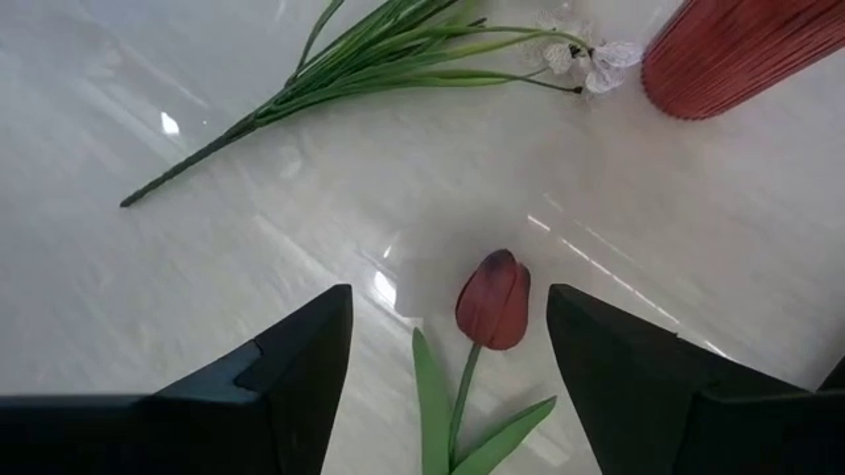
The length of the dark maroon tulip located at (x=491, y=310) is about 5 cm.
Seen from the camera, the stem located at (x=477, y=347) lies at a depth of 22 cm.
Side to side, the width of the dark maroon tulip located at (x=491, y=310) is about 3 cm.
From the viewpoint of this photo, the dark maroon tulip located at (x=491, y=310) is 20 cm away.
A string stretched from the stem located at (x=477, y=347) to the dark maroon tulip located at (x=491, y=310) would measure 3 cm.
